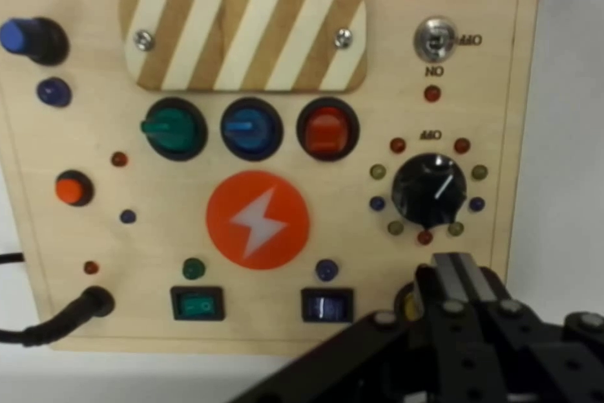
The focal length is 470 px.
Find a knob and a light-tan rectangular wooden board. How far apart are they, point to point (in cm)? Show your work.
Knob: pixel (430, 180), depth ≈ 15.8 cm
Light-tan rectangular wooden board: pixel (54, 140), depth ≈ 17.6 cm
Offset across the image ≈ 13.8 cm
Depth offset = 17.6 - 15.8 = 1.8 cm
Total distance = √(offset across the image² + depth offset²) = √(13.8² + 1.8²) = 13.9 cm
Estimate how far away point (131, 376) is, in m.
0.236
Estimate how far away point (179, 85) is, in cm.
16.4
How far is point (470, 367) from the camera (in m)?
0.097
